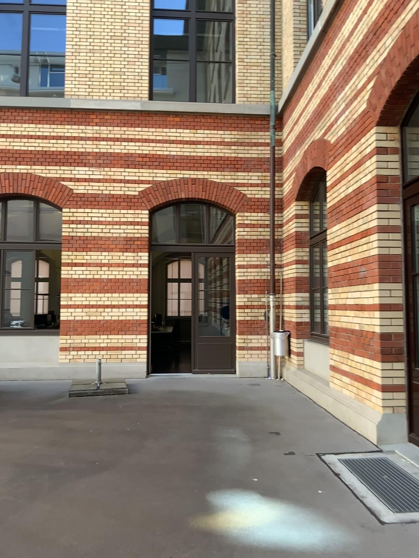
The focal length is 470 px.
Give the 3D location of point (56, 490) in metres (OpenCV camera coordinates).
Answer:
(-1.14, 1.58, 3.44)

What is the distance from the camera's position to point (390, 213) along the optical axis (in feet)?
15.1

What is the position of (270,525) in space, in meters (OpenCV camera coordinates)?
(0.37, 1.53, 2.87)

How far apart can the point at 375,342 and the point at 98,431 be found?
3.03 m

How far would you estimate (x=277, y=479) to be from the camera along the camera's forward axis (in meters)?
3.60

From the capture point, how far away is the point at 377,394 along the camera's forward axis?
475cm

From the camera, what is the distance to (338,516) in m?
2.97

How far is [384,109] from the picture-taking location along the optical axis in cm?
461

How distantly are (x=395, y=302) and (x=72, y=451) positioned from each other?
3356mm

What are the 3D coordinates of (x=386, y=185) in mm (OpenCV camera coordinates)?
(1759, -922, 4656)

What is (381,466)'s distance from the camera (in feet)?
12.6

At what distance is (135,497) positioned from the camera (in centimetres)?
332

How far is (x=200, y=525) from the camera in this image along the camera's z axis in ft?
9.49

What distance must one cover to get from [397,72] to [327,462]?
3.51 metres

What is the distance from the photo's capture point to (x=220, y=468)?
3.86 meters
